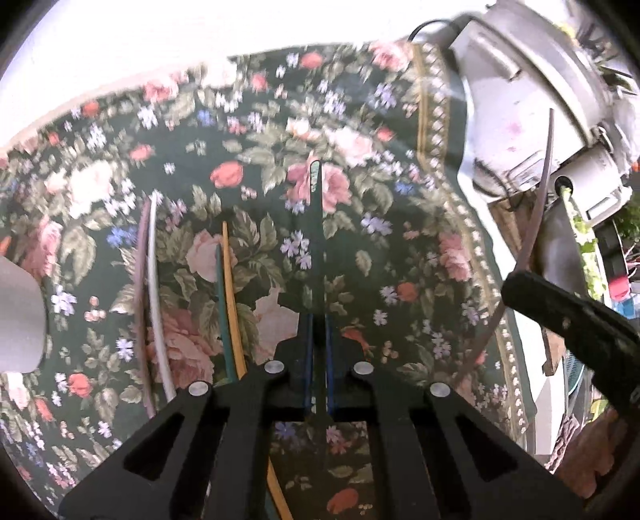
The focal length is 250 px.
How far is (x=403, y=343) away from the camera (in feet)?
0.558

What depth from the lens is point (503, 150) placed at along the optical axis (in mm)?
220

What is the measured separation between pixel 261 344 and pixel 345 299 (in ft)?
0.211

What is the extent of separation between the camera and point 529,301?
0.078 meters

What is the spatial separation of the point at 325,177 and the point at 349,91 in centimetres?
12.3

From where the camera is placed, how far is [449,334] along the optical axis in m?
0.195

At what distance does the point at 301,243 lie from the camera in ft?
0.576

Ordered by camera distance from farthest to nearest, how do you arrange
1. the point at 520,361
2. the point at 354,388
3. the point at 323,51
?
1. the point at 520,361
2. the point at 323,51
3. the point at 354,388

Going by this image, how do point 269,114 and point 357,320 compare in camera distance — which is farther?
point 269,114

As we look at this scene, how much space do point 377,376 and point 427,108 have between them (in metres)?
0.282

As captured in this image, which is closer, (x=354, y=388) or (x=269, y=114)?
(x=354, y=388)

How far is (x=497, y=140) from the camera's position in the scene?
21.5 centimetres

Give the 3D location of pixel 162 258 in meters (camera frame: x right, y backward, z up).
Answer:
(-0.108, -0.144, 0.000)

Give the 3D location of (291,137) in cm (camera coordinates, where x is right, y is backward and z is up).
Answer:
(-2.9, -21.6, 11.7)

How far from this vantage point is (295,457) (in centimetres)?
12.5

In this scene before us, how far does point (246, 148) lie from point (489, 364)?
33.1 cm

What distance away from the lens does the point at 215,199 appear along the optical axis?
0.169m

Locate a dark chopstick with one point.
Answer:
(316, 240)
